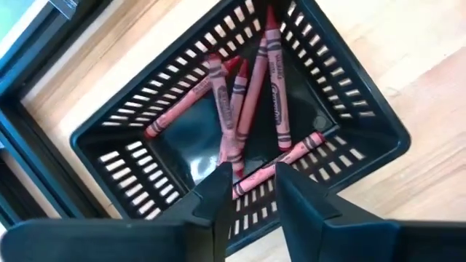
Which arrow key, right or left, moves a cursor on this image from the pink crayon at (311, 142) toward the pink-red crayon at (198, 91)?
left
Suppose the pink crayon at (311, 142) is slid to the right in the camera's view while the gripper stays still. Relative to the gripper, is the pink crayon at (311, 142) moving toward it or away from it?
away from it
